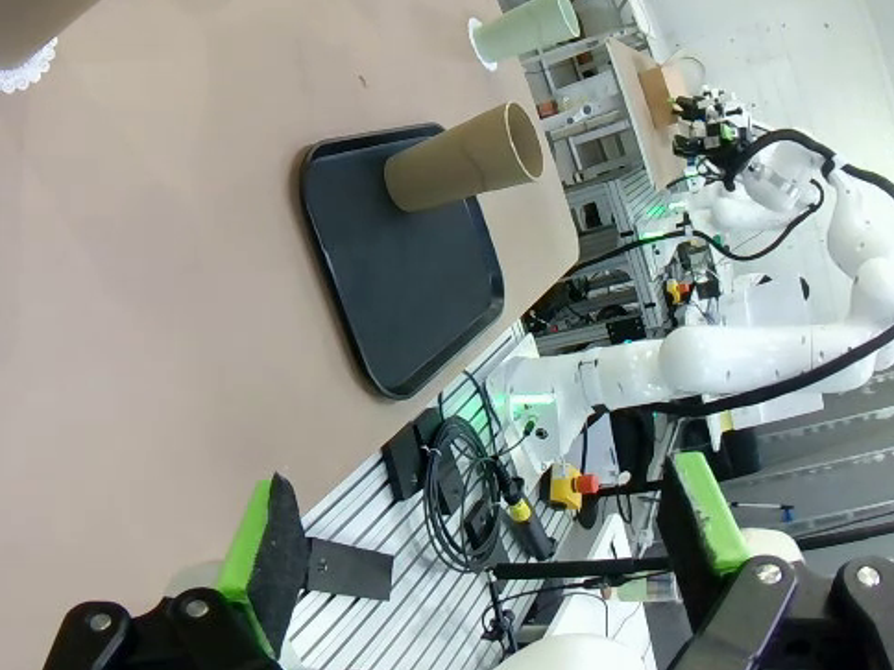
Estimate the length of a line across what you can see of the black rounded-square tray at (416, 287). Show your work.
Real span ≈ 26.5 cm
Edges: (363, 135), (446, 362)
Span in pixels = √((446 - 363)² + (362 - 135)²) = 242 px
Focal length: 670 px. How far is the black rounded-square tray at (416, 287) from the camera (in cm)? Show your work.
Distance = focal length × real span / span in pixels = 670 × 26.5 / 242 = 73.4 cm
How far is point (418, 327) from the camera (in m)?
0.717
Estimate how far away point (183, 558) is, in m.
0.410
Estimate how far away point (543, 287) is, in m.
1.053
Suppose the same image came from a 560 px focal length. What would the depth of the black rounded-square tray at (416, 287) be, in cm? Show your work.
Distance = focal length × real span / span in pixels = 560 × 26.5 / 242 = 61.3 cm
